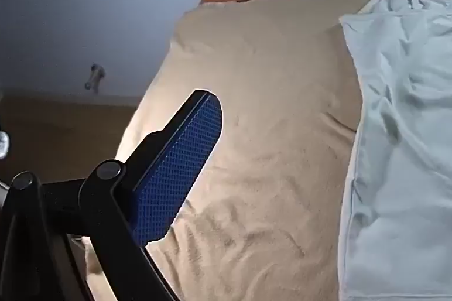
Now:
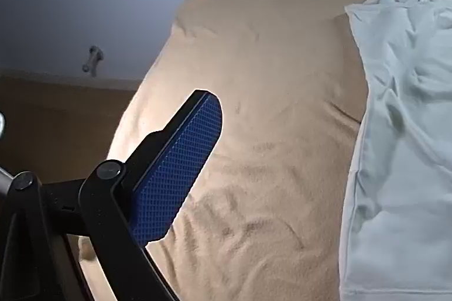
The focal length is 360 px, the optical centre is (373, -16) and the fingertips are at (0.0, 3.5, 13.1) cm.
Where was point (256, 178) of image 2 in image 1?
[255, 189]
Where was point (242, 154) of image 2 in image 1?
[242, 165]
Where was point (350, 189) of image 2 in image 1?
[347, 197]
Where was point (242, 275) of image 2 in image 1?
[244, 284]
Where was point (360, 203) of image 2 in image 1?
[357, 210]
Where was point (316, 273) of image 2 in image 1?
[316, 280]
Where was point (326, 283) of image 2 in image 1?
[326, 290]
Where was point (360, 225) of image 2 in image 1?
[357, 232]
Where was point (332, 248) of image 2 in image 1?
[331, 256]
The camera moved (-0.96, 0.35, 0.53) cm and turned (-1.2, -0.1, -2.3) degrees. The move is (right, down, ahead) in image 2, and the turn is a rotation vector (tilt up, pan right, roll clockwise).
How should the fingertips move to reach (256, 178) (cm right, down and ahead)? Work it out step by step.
In image 1: (255, 189)
Lens distortion: too large to triangulate
Depth by eye ≈ 28.0 cm
Right of the camera ≈ -10.7 cm
Down from the camera ≈ 17.7 cm
From the fingertips = (right, down, depth) − fingertips = (-10.7, 17.7, 28.0) − (0.0, 3.5, 13.1) = (-10.7, 14.2, 14.9) cm
Between the fingers? no
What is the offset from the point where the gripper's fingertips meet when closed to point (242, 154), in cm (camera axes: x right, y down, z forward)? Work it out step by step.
In image 1: (242, 165)
Lens distortion: too large to triangulate
Depth by eye ≈ 30.2 cm
Right of the camera ≈ -12.6 cm
Down from the camera ≈ 16.3 cm
From the fingertips = (right, down, depth) − fingertips = (-12.6, 16.3, 30.2) − (0.0, 3.5, 13.1) = (-12.6, 12.8, 17.1) cm
Between the fingers? no
